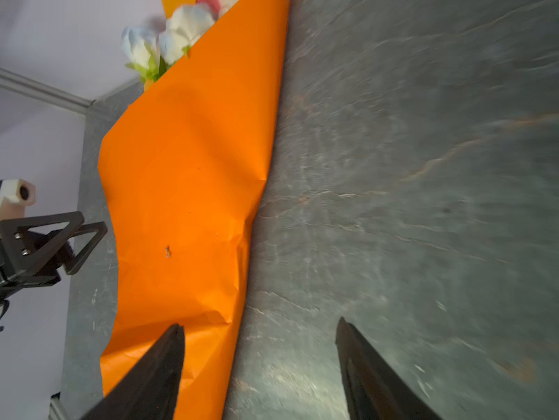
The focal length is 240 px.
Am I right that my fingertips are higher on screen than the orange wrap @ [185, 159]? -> no
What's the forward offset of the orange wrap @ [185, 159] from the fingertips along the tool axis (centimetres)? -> 20.5 centimetres
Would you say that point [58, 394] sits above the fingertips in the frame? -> no
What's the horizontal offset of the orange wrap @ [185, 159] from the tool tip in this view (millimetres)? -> 83 millimetres left
